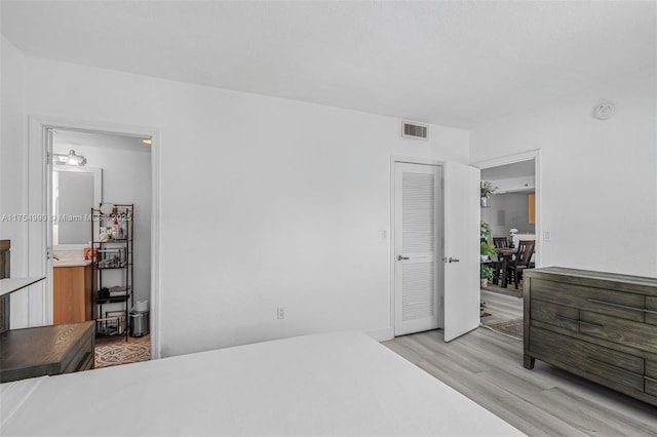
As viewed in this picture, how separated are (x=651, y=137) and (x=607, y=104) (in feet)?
1.47

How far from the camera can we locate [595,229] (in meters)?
2.78

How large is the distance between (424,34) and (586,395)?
2870 millimetres

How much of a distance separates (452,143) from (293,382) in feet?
11.8

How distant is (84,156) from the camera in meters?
3.92

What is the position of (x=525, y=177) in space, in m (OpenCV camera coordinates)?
(4.76, -0.98, 7.62)

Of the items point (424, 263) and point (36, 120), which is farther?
point (424, 263)

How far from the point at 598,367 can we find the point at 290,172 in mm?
2947

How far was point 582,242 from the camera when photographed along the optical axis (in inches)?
113

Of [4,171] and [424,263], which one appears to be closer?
[4,171]

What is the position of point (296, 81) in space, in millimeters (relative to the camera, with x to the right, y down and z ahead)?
(-279, -1182, 2715)

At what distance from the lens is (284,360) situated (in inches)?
62.0

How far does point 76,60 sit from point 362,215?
9.09 feet

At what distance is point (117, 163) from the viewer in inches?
159

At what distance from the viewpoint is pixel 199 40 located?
211 cm

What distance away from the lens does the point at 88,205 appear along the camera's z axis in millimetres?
3889

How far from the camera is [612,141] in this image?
2.69 metres

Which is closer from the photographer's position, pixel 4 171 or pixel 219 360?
pixel 219 360

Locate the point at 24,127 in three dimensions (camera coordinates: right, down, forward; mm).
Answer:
(-2208, -659, 2283)

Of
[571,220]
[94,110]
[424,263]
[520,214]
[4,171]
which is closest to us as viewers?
[4,171]

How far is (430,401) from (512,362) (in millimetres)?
2279

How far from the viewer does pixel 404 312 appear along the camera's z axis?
3.72 metres

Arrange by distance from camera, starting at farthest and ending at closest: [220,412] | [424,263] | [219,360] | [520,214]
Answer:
[520,214], [424,263], [219,360], [220,412]
